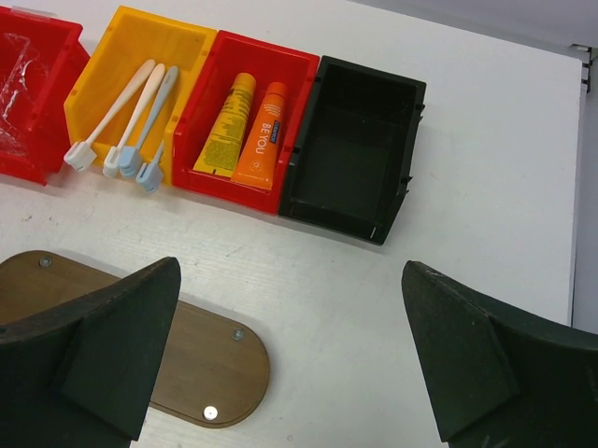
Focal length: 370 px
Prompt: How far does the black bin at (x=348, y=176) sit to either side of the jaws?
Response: The left-right offset of the black bin at (x=348, y=176) with respect to the end effector is 6 cm to the right.

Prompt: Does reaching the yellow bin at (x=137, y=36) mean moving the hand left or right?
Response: The yellow bin at (x=137, y=36) is positioned to the gripper's left.

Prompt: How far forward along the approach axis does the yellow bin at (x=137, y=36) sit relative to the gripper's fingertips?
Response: The fingertips would draw level with the yellow bin at (x=137, y=36) after a forward move of 37 cm.

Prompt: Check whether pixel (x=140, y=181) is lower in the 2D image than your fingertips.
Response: No.

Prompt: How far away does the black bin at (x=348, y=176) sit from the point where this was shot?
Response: From the viewpoint of this photo, the black bin at (x=348, y=176) is 45 cm away.

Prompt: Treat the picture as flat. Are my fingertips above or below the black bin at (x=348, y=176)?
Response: In the picture, the fingertips are below the black bin at (x=348, y=176).

